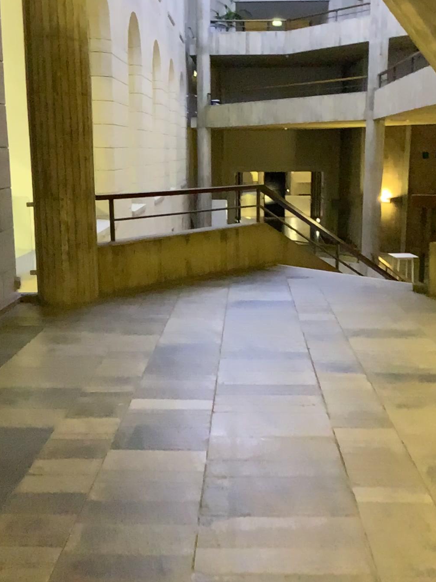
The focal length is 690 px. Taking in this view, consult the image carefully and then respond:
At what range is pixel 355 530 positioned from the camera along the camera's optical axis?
98.0 inches

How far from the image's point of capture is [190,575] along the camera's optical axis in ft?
7.39

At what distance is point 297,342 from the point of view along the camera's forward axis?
188 inches

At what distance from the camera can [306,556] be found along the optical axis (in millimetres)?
2345

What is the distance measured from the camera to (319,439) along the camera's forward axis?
128 inches

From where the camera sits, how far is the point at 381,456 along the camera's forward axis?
10.1ft

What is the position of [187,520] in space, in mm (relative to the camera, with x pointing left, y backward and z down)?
(113, -2570, 844)

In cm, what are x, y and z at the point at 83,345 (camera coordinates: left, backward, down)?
(92, -478, 38)

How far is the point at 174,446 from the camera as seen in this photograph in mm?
3186

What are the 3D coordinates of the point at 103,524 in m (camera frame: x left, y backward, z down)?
(0.42, -2.55, 0.85)

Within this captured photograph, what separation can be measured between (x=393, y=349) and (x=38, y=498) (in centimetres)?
268

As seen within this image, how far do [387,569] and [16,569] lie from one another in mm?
1205

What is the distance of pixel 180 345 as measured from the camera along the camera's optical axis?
15.6 ft

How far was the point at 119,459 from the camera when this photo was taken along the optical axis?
120 inches
